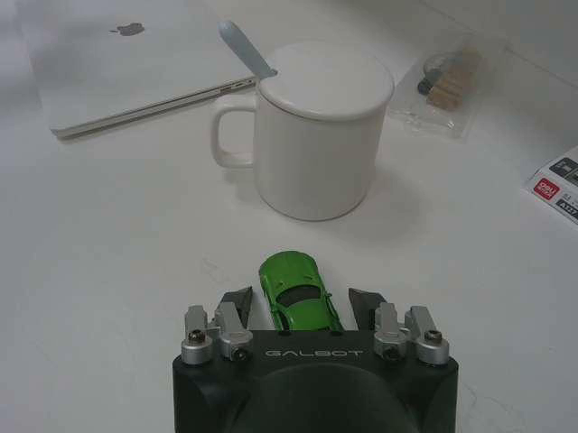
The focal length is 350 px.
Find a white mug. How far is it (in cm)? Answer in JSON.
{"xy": [320, 112], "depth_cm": 19.6}
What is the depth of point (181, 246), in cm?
25.1
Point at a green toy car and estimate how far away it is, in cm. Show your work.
Location: (298, 297)
Endpoints: (270, 306), (323, 286)
Apparent span = sqrt((323 - 270)**2 + (306 - 286)**2) = 57 px
Actual span ~ 3.4 cm
Depth = focal length * actual span / apparent span = 350 * 3.4 / 57 = 20.9 cm
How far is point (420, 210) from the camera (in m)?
0.279
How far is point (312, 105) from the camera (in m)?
0.199
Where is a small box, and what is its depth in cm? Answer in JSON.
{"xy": [554, 182], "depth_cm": 27.5}
